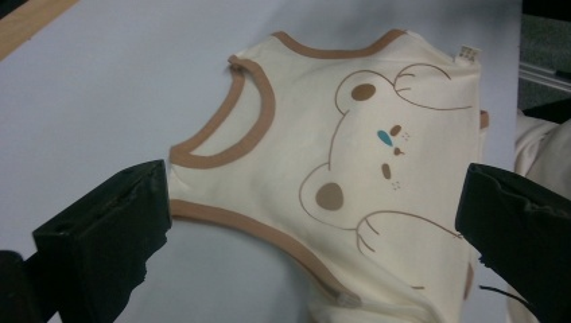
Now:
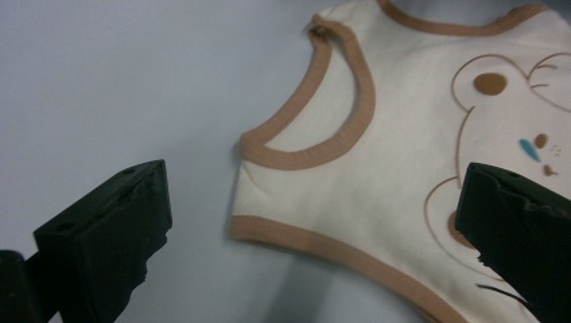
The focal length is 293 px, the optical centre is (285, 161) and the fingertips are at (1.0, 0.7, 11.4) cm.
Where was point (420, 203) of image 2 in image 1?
[298, 184]
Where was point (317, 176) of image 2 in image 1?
[225, 171]
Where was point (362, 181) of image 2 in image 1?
[258, 171]
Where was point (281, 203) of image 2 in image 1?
[197, 191]
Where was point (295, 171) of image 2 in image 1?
[209, 169]
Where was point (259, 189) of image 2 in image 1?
[183, 182]
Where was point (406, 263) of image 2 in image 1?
[280, 223]
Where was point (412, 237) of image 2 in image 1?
[286, 205]
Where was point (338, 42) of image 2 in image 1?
[250, 73]
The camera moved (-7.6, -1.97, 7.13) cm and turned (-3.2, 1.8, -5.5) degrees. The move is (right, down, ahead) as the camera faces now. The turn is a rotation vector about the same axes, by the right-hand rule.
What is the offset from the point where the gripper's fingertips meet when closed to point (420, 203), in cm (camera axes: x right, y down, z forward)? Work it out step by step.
In image 1: (298, 184)
Lens distortion: small
Without the rotation = (298, 184) rotated by (3.2, -1.8, 5.5) degrees = (287, 168)
Parallax in x = 287 − 420 = -133 px
Pixels from centre = 287 − 285 = 2 px
Depth = (focal length × move right − pixels from centre × move ahead) ÷ parallax = (293 × (-7.6) − 2 × 7.13) ÷ (-133) = (-2226.8 − 14.26) ÷ (-133) = -2241.06 ÷ (-133) = 16.9 cm
Right of the camera = (x − centre x) × depth ÷ focal length = (420 − 285) × 16.9 ÷ 293 = 7.8 cm
Down from the camera = (y − centre y) × depth ÷ focal length = (203 − 161) × 16.9 ÷ 293 = 2.4 cm
Offset = (right, down, depth) − fingertips = (7.8, 2.4, 16.9) − (1.0, 0.7, 11.4) = (6.8, 1.7, 5.5) cm
Is that point where the fingertips would close? no
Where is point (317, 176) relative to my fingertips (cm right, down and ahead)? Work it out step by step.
In image 1: (225, 171)
Lens distortion: small
Without the rotation = (225, 171) rotated by (3.2, -1.8, 5.5) degrees = (215, 148)
Parallax in x = 215 − 317 = -102 px
Pixels from centre = 215 − 285 = -70 px
Depth = (focal length × move right − pixels from centre × move ahead) ÷ parallax = (293 × (-7.6) − (-70) × 7.13) ÷ (-102) = (-2226.8 − (-499.1)) ÷ (-102) = -1727.7 ÷ (-102) = 16.9 cm
Right of the camera = (x − centre x) × depth ÷ focal length = (317 − 285) × 16.9 ÷ 293 = 1.8 cm
Down from the camera = (y − centre y) × depth ÷ focal length = (176 − 161) × 16.9 ÷ 293 = 0.9 cm
Offset = (right, down, depth) − fingertips = (1.8, 0.9, 16.9) − (1.0, 0.7, 11.4) = (0.8, 0.2, 5.5) cm
Is that point where the fingertips would close? no
